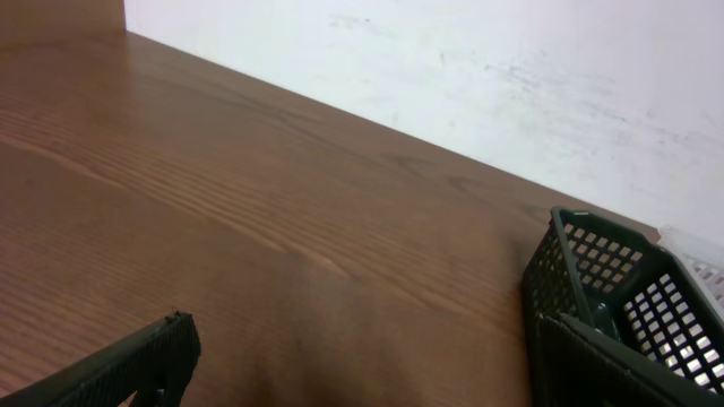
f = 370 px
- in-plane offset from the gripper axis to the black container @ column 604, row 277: 25 cm right, then 16 cm down
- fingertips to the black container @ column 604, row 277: 38 cm
